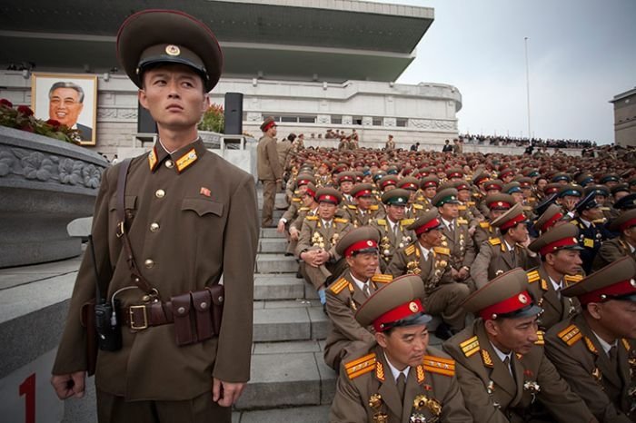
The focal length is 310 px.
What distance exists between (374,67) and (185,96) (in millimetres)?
45437

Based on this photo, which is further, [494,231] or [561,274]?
[494,231]

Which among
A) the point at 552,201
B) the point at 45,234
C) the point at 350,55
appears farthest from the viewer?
the point at 350,55

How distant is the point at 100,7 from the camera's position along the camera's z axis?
32.7 m

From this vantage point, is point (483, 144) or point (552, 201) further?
point (483, 144)

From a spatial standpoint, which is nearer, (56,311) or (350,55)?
(56,311)

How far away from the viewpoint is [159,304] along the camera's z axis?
1428 millimetres

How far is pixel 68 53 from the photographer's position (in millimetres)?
36000

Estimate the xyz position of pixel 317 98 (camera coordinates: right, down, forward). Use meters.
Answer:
(-0.04, -11.16, 30.61)

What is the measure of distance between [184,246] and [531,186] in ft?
33.7

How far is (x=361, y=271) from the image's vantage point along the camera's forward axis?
3.44 meters

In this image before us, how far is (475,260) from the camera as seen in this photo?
4.57 metres

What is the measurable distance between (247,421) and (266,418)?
0.55 ft

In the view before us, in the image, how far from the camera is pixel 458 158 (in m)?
17.8

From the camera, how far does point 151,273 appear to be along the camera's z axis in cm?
146

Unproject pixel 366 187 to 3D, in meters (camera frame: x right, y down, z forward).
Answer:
(1.04, -0.51, 6.62)

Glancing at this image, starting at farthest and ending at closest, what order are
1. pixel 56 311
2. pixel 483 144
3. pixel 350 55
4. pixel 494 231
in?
pixel 350 55 → pixel 483 144 → pixel 494 231 → pixel 56 311

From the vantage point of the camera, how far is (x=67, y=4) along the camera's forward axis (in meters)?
32.0

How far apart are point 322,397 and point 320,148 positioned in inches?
848

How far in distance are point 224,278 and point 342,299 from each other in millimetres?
2035

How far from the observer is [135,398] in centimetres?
138

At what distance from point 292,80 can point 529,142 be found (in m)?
28.9

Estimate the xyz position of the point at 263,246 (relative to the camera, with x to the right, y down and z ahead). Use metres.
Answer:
(-1.09, 0.70, 6.25)
